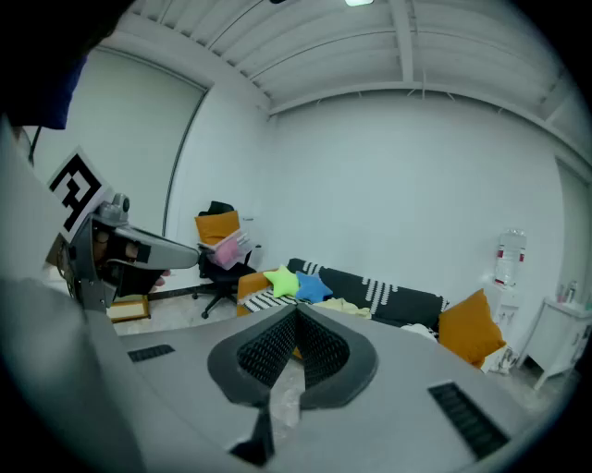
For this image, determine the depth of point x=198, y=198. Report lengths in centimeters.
approximately 125.9 cm

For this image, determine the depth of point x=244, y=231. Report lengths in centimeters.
approximately 130.8 cm

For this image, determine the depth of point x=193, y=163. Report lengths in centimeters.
approximately 114.5 cm

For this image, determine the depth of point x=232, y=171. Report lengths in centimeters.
approximately 151.4 cm

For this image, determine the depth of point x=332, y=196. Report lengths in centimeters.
approximately 133.6 cm

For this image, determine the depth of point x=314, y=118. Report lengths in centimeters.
approximately 145.6 cm

